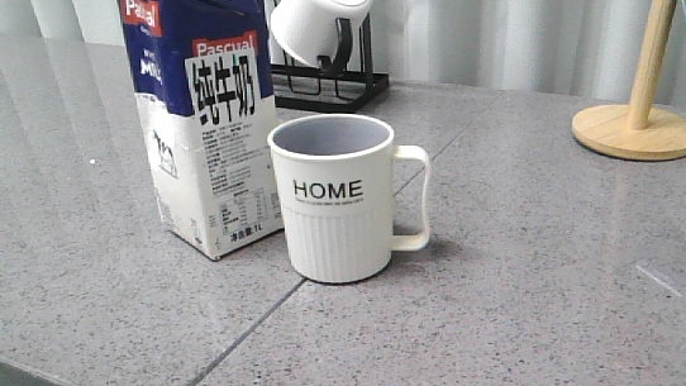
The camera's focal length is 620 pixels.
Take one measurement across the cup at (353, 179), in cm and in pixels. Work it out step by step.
Real span ≈ 11.7 cm
Edge pixels: (341, 114), (371, 276)
Span in the image = √((371 − 341)² + (276 − 114)²) = 165 px
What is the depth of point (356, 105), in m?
0.740
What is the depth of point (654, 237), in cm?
48.6
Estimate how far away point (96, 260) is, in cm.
47.6
